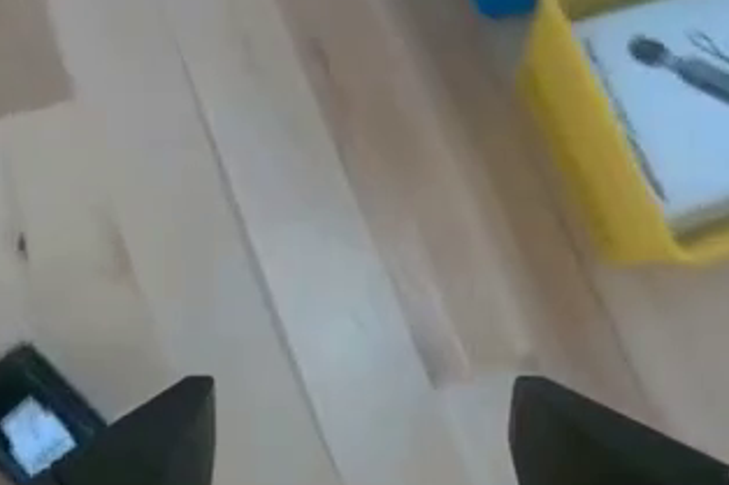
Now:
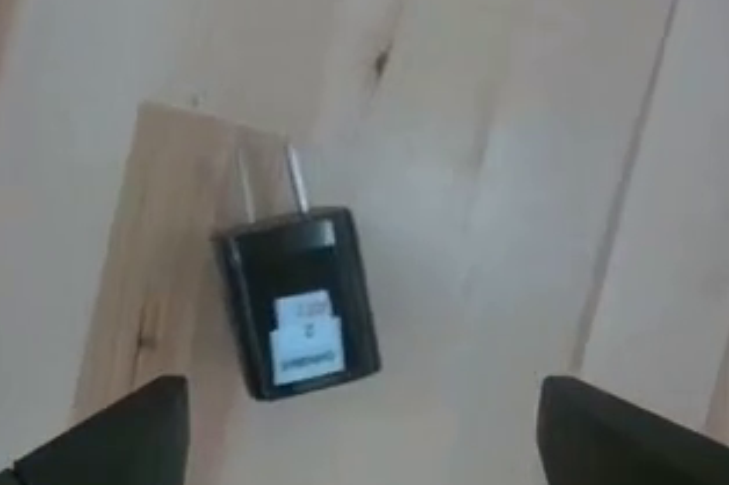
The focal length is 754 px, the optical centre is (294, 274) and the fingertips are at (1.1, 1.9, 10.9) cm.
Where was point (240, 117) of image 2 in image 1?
out of view
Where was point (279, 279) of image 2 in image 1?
out of view
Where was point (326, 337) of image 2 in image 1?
[50, 432]
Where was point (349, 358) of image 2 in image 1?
[76, 434]
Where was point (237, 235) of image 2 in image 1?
out of view
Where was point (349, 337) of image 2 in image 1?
[70, 424]
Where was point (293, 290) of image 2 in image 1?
[8, 411]
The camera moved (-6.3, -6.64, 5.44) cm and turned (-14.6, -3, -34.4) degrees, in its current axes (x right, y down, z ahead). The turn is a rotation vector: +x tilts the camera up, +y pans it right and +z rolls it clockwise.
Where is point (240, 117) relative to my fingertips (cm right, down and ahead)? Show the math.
Match in image 1: out of view, so can't triangulate
Depth by eye: about 19.1 cm
Right of the camera = (x - centre x) * depth / focal length = (240 - 294) * 19.1 / 754 = -1.4 cm
Down from the camera = (y - centre y) * depth / focal length = (117 - 274) * 19.1 / 754 = -4.0 cm
Offset = (right, down, depth) - fingertips = (-1.4, -4.0, 19.1) - (1.1, 1.9, 10.9) = (-2.5, -5.9, 8.2) cm
Between the fingers? no
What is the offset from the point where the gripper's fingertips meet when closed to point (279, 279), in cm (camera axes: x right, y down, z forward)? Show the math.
Match in image 1: out of view, so can't triangulate
Depth by eye: about 16.3 cm
Right of the camera = (x - centre x) * depth / focal length = (279 - 294) * 16.3 / 754 = -0.3 cm
Down from the camera = (y - centre y) * depth / focal length = (279 - 274) * 16.3 / 754 = 0.1 cm
Offset = (right, down, depth) - fingertips = (-0.3, 0.1, 16.3) - (1.1, 1.9, 10.9) = (-1.4, -1.8, 5.4) cm
Between the fingers? no
